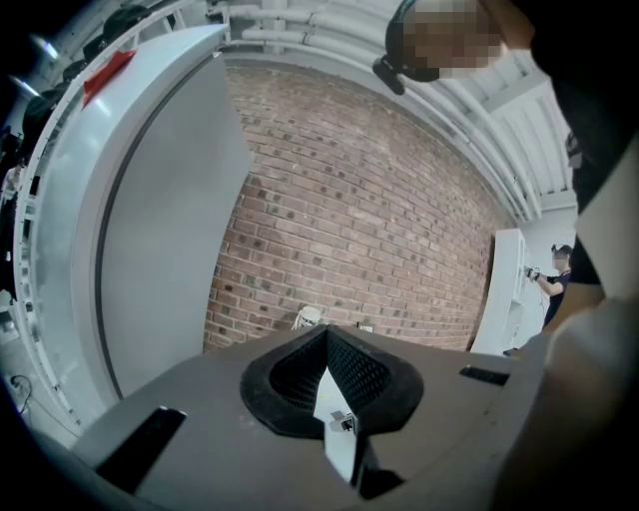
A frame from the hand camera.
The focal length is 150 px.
[request] Find the depth of the point at (418, 279). Give it in centimetres. Just the number.
[reply] 81.7
[request] How far does the point at (229, 217) lie from the point of view of this shot, in centimetres? Just the number.
[reply] 54.7
[request] Where along the depth axis is the point at (356, 174), counting from the camera, in centimetres? Just the number.
[reply] 73.8
[request] If you stretched a string from the point at (229, 217) straight to the point at (346, 188), how long would it be, in centimetres? Just the number.
[reply] 56.5
